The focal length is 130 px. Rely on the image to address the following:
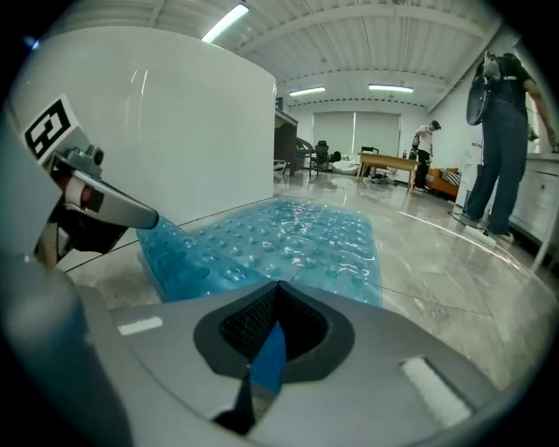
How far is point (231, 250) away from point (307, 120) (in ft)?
19.873

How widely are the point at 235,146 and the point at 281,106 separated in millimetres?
1333

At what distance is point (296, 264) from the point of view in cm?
21.8

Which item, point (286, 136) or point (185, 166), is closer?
point (185, 166)

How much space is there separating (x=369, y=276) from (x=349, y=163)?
520.9 centimetres

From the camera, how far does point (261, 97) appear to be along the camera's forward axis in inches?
15.96

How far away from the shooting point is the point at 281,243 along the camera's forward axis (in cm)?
27.8

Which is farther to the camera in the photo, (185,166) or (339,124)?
(339,124)

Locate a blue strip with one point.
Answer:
(269,354)

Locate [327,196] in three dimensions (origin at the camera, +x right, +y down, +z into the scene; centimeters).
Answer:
(26.7, -13.7, 71.4)

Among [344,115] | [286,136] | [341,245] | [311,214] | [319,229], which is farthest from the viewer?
[344,115]

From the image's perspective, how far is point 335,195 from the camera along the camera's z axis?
76.1cm

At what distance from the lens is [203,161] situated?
33.8 centimetres

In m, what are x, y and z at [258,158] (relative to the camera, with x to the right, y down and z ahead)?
(-0.084, -0.253, 0.505)

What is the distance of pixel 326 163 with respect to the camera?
478.3 centimetres

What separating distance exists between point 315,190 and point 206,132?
0.721 meters

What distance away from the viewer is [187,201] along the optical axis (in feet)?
1.097

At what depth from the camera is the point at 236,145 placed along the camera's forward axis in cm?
40.6
